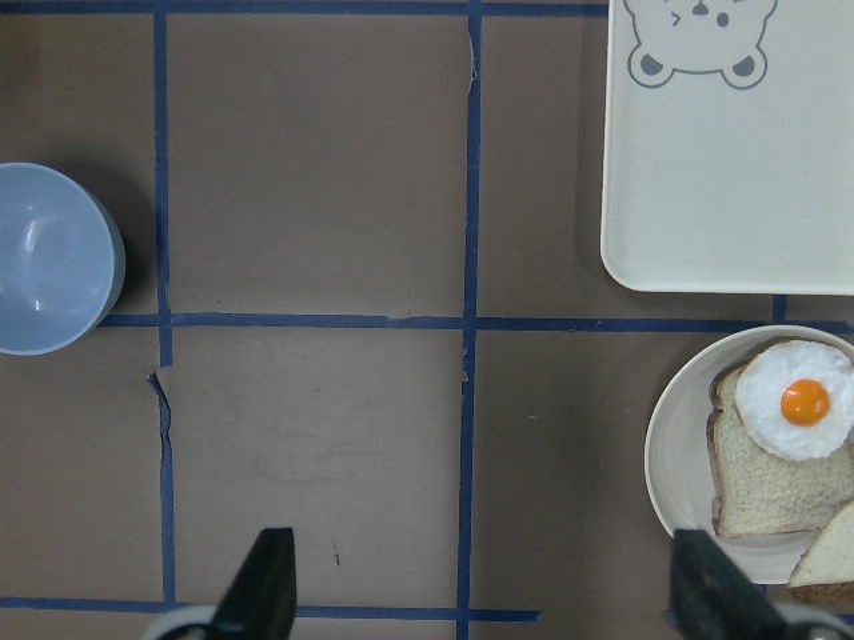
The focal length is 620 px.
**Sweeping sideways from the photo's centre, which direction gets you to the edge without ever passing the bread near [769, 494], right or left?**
Left.

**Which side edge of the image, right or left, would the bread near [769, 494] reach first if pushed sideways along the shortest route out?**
Right.

